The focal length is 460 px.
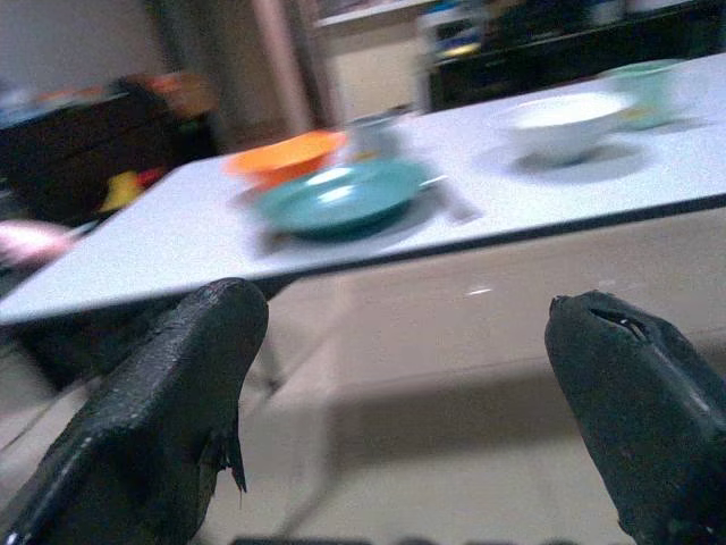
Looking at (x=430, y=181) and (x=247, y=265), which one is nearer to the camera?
(x=247, y=265)

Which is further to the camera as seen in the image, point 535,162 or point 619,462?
point 535,162

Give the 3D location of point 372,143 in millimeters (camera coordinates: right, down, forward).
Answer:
(8, -192, 683)

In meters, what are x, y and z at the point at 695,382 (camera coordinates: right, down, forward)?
(0.046, 0.015, 0.064)

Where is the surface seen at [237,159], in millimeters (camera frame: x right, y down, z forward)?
(-214, -188, 758)

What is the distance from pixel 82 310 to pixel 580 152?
61.0 centimetres

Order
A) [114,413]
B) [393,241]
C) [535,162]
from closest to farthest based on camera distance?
[114,413], [393,241], [535,162]

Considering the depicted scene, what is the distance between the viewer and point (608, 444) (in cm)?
7.8

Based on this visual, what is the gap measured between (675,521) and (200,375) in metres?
0.071

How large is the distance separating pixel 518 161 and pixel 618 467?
0.607 metres

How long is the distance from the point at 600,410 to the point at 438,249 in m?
0.389

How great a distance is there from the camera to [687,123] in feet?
2.090

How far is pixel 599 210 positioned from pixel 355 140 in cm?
36.6

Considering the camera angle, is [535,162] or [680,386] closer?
[680,386]

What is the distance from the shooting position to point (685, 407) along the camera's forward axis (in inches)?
2.45

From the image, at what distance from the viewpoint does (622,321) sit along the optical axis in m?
0.079

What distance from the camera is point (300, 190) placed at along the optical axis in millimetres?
627

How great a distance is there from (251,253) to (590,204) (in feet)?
1.209

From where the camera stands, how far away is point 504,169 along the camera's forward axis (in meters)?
0.613

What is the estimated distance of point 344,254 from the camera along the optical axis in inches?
18.68

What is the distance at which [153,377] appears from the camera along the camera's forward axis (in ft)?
0.207

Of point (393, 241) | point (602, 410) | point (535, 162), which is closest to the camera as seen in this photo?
point (602, 410)

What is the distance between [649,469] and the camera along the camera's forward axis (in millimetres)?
68
